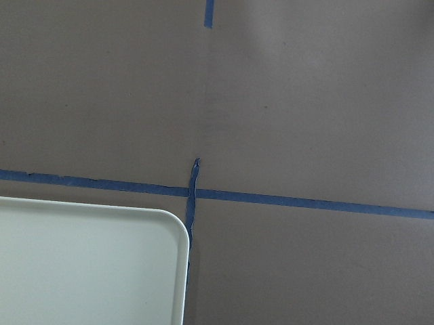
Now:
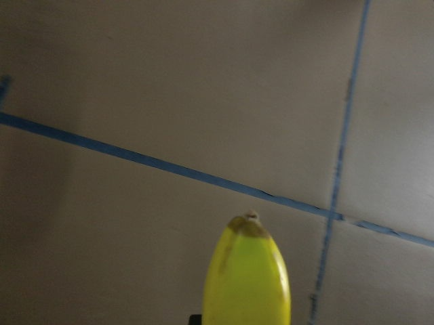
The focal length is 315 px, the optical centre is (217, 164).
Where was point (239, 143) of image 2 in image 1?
[421, 172]
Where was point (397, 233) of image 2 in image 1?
out of view
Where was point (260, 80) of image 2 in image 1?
[419, 108]
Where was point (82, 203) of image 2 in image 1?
[302, 261]
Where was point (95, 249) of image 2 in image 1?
[325, 304]
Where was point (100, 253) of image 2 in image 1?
[330, 307]
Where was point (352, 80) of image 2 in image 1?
out of view
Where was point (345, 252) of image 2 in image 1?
out of view
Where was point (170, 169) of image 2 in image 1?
[367, 213]
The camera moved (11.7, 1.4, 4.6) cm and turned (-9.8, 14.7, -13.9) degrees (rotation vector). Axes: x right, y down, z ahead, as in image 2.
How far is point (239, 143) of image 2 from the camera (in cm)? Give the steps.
In image 1: (421, 172)
Lens distortion: small
Without the rotation = (421, 172) rotated by (9.8, -14.7, 13.9) degrees = (320, 155)
Disparity in x = 320 - 239 = 81 px
Pixels from centre = 320 - 217 = 103 px
Depth = (focal length * move right - pixels from centre * move ahead) / disparity = (315 * 11.7 - 103 * 4.6) / 81 = (3685.5 - 473.8) / 81 = 3211.7 / 81 = 39.7 cm
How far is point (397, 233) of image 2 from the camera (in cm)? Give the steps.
In image 1: out of view, so can't triangulate
Depth ≈ 51.2 cm
